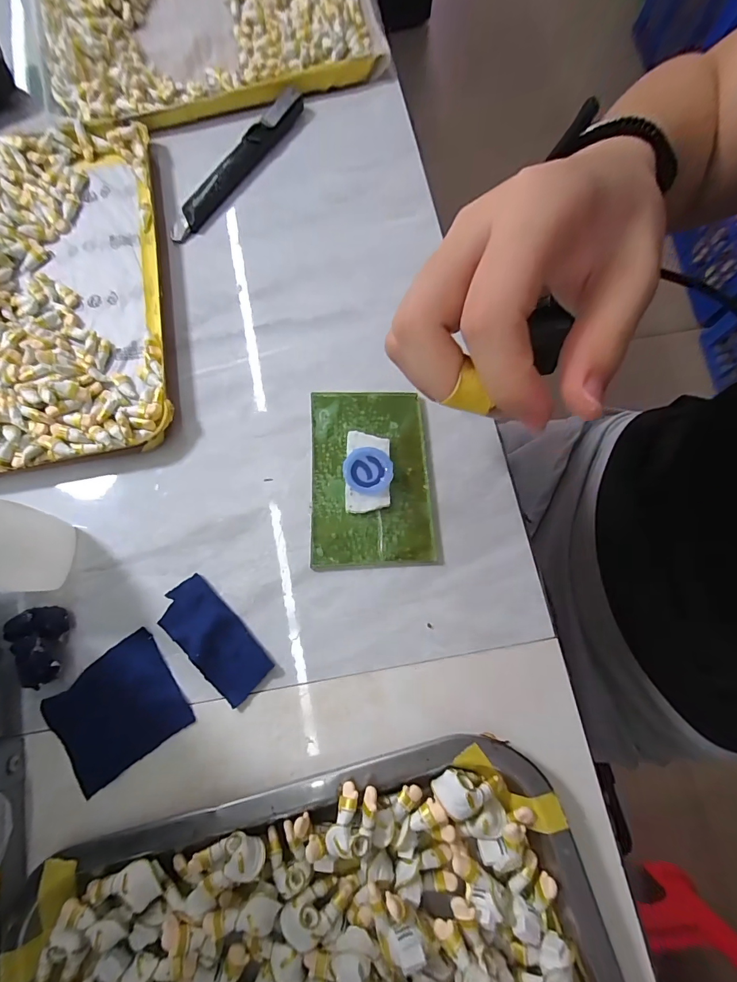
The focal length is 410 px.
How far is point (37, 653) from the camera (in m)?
0.20
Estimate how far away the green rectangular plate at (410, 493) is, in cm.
23.3
